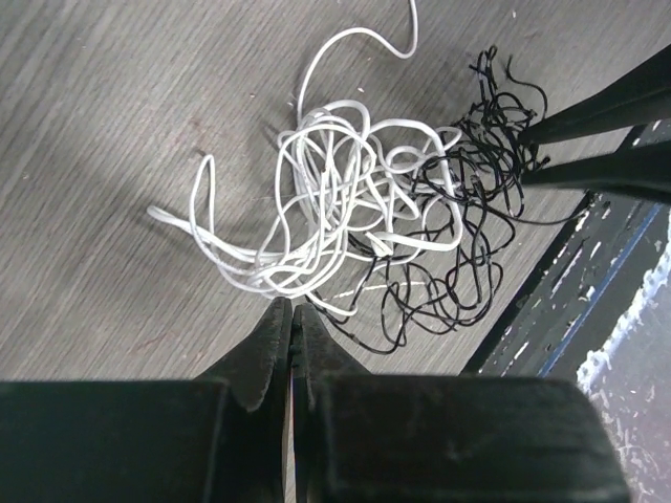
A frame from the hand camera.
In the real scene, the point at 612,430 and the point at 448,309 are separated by 257 millimeters, point to point.
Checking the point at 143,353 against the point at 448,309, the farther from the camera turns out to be the point at 448,309.
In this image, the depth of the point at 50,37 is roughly 141 millimeters.
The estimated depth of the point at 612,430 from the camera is 414 millimeters.
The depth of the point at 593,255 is 328 millimeters.
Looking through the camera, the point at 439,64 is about 220 millimeters away.
